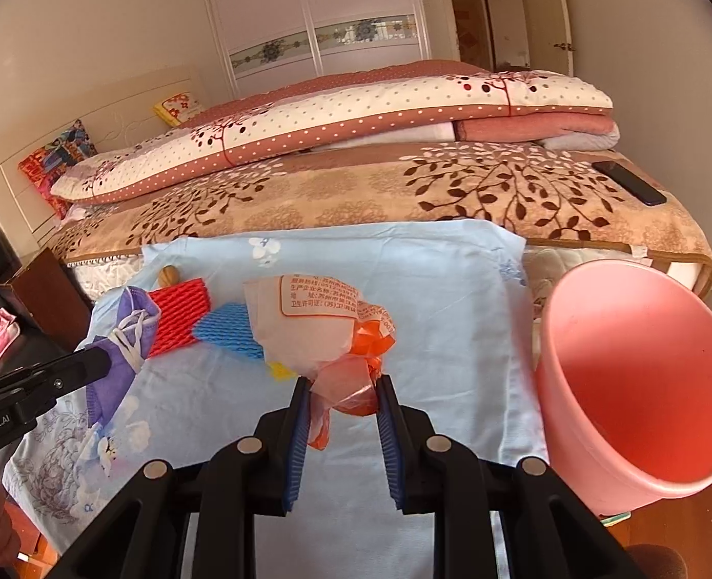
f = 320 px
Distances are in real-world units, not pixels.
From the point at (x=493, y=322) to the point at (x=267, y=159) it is 62.3 cm.
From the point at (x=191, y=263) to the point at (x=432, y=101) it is 49.5 cm.
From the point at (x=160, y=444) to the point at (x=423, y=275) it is 28.6 cm.
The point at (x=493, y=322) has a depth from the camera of 24.1 cm.
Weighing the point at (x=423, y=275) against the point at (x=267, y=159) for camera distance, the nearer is the point at (x=423, y=275).
